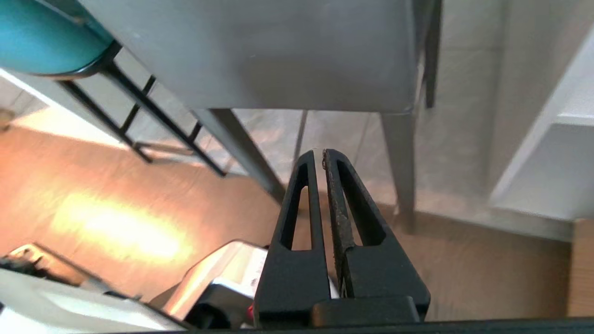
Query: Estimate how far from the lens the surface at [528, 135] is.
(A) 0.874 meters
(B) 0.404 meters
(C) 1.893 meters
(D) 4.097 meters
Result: (B)
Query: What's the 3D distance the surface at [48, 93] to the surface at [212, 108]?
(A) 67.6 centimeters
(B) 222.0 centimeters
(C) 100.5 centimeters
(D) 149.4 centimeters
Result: (C)
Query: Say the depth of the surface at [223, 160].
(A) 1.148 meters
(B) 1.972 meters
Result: (A)
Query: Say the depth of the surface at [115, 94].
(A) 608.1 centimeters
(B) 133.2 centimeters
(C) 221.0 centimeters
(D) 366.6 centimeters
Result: (B)
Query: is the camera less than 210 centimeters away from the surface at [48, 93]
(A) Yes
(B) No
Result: (A)
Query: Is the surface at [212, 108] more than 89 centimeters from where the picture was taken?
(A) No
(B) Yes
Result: (A)
